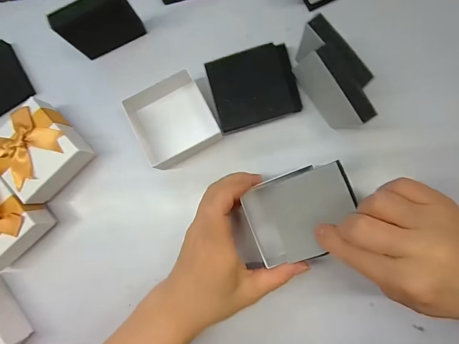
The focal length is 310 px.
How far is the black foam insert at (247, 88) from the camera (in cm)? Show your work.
Edges: (212, 98), (294, 75)
Actual span: about 7.8 cm
Span in pixels = sqrt((294 - 212)^2 + (98 - 75)^2) = 85 px
Distance from the camera = focal length * actual span / span in pixels = 310 * 7.8 / 85 = 28.4 cm
